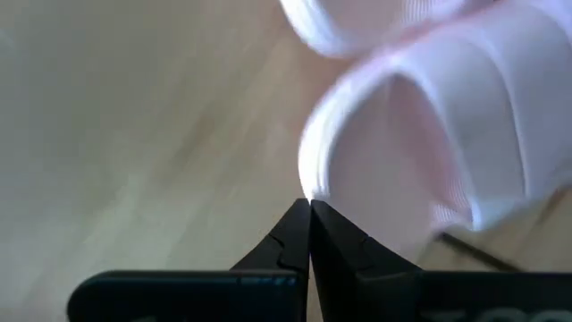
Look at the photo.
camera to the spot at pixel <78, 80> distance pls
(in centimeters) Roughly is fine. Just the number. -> 10
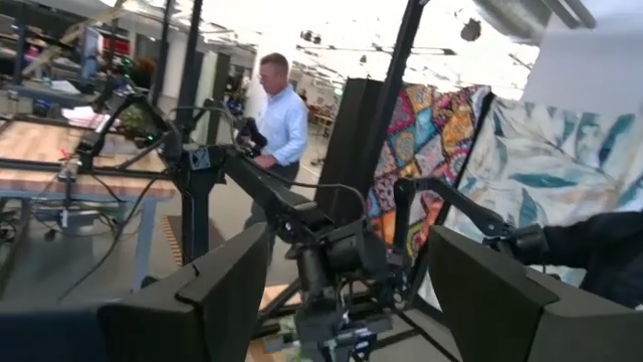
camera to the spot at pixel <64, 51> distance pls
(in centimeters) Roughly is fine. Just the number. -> 240
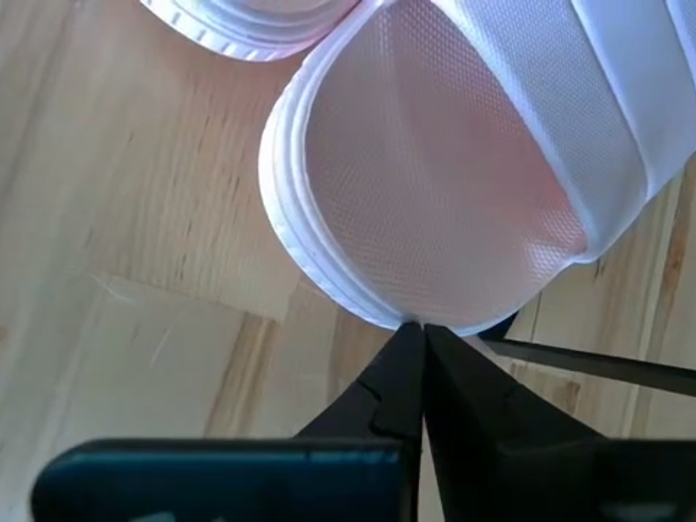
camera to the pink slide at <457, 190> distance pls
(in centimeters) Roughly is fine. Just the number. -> 12
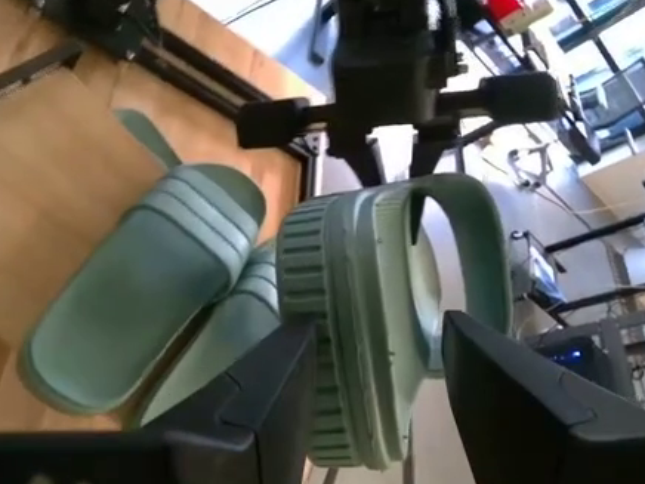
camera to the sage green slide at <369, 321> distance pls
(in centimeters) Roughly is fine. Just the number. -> 11
